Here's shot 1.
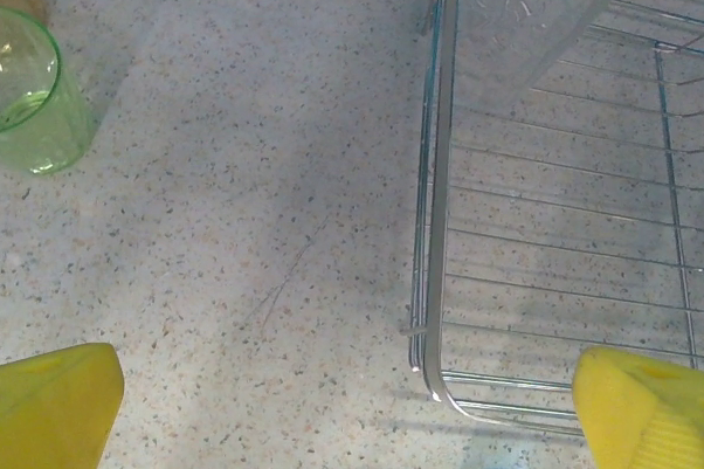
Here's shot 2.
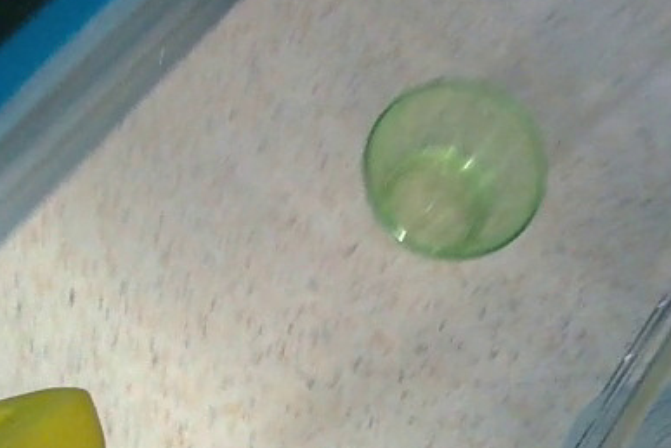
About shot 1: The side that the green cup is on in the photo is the left.
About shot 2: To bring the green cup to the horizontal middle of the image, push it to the left.
